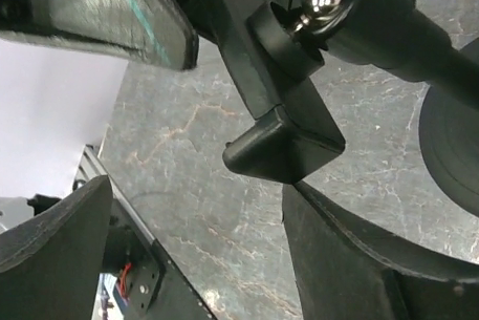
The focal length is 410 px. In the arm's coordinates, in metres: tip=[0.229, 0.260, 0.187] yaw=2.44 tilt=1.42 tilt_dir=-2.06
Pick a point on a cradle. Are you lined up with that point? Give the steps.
Cradle: at (273, 112)
Spot straight below the gripper: (438, 235)
Gap right in the picture ≈ 0.050 m (measured parallel to the ground, though from here the point appears left of the landing spot)
Gap up in the picture ≈ 0.004 m
Picture right, in the arm's axes = (cos(yaw), sin(yaw)) = (cos(2.44), sin(2.44)) = (-0.764, 0.645)
Picture up, in the arm's axes = (-sin(yaw), cos(yaw)) = (-0.645, -0.764)
Move = gap right · picture right + gap up · picture up = 0.050 · (-0.764, 0.645) + 0.004 · (-0.645, -0.764) = (-0.041, 0.029) m
Goal = tip + move = (0.229, 0.260) + (-0.041, 0.029) = (0.188, 0.289) m
Distance to move = √((-0.041)² + 0.029²) = 0.050 m
Lined up (within 0.02 m)? 0.050 ≥ 0.02, so no
